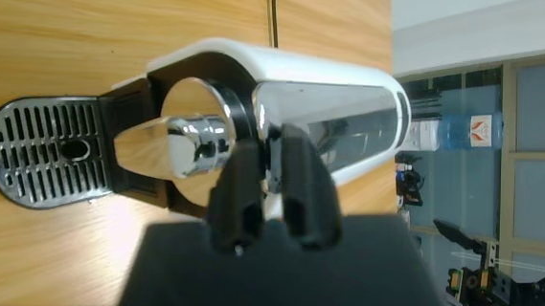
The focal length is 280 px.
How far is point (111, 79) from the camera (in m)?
0.27
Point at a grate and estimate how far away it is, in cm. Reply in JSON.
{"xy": [46, 144], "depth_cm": 21.0}
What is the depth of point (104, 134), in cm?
24.0
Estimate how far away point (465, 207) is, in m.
2.62
